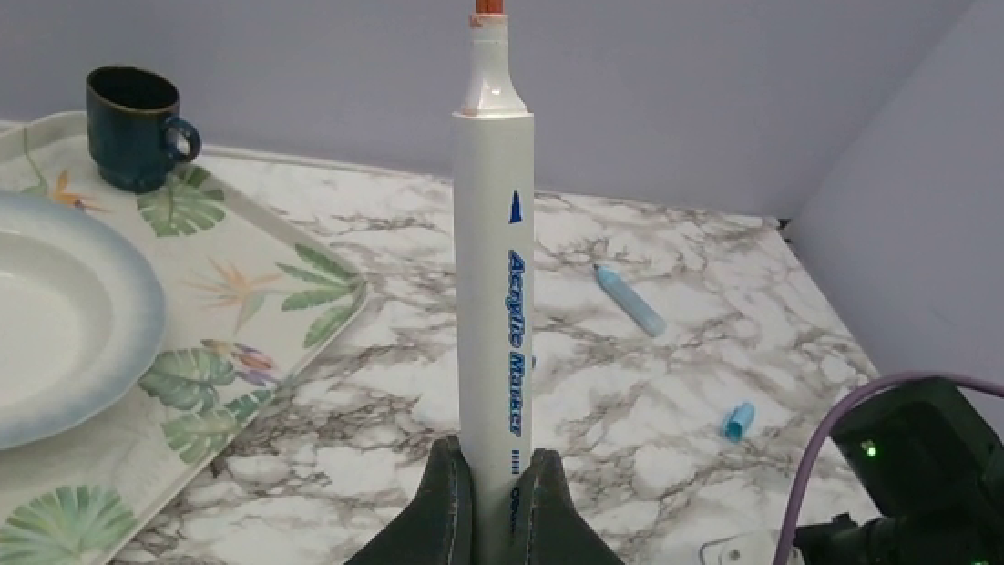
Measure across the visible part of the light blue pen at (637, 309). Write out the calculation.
Actual size ≈ 9.9 cm
Edges: (594, 268), (661, 332)
Apparent size = √((661 - 594)² + (332 - 268)²) = 93 px
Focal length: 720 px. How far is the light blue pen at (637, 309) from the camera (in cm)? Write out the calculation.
Distance from the camera = focal length · actual size / apparent size = 720 · 9.9 / 93 = 76.6 cm
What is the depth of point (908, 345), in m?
0.899
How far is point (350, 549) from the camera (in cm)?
47.4
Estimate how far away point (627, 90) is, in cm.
77.5
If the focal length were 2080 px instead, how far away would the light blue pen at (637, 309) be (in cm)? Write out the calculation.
Distance from the camera = focal length · actual size / apparent size = 2080 · 9.9 / 93 = 221.4 cm
